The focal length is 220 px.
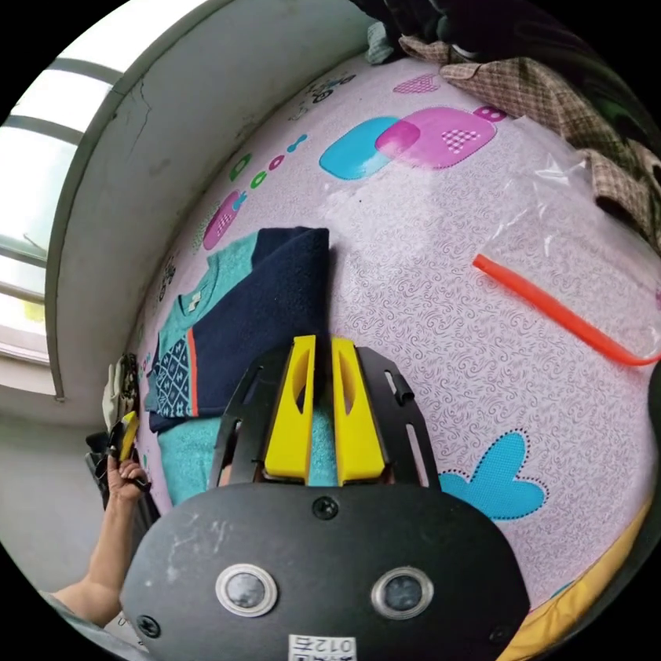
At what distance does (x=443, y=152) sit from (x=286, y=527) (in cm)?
33.9

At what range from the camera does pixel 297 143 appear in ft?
1.204

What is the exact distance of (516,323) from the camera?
0.140m

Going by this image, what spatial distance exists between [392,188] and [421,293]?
0.140 metres

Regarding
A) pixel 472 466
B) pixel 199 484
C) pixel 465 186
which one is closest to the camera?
pixel 472 466

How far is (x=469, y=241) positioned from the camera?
17.2 centimetres

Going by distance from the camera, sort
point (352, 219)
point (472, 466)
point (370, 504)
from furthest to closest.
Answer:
point (352, 219)
point (472, 466)
point (370, 504)

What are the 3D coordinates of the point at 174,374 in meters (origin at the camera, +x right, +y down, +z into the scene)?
(-0.330, 0.092, 0.393)

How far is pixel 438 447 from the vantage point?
0.504 feet

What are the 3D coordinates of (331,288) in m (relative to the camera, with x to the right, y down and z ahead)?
(0.001, -0.047, 0.243)

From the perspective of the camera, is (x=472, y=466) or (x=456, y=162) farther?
(x=456, y=162)

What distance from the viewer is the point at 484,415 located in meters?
0.141

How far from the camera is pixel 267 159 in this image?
418 millimetres

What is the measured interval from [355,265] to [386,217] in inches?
2.58

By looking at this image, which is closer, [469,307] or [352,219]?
[469,307]

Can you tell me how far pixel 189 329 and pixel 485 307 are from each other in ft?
1.492

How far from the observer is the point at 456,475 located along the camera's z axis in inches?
5.51

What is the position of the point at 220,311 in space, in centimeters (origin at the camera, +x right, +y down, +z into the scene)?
(-16.9, -3.0, 31.4)

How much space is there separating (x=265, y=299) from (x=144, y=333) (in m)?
0.849

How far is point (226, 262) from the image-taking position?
369 mm

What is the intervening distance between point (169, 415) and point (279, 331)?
1.196 feet

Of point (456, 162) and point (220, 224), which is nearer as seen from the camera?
point (456, 162)

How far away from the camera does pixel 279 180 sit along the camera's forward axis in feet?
1.176
